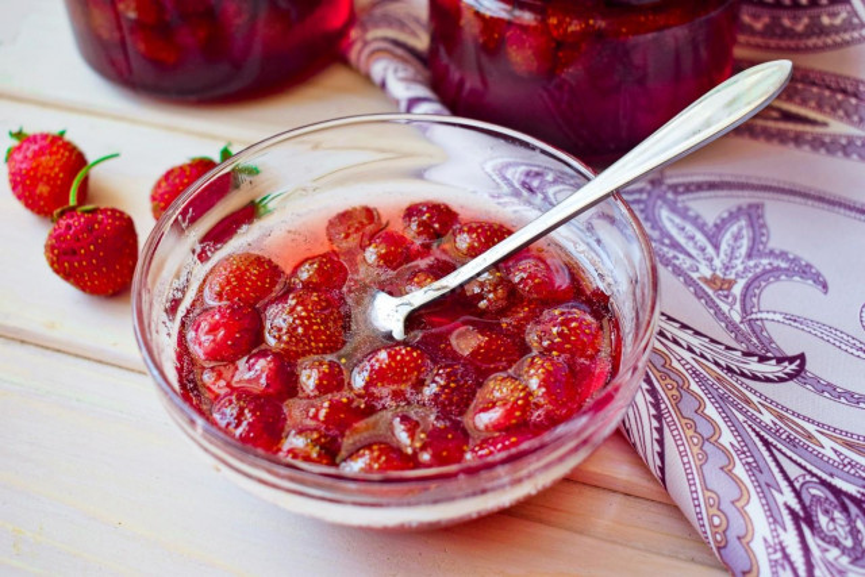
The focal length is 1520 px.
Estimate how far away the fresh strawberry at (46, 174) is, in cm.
47.1
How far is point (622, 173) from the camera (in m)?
0.400
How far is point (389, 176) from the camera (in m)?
0.419
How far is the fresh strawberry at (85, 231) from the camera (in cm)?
44.0
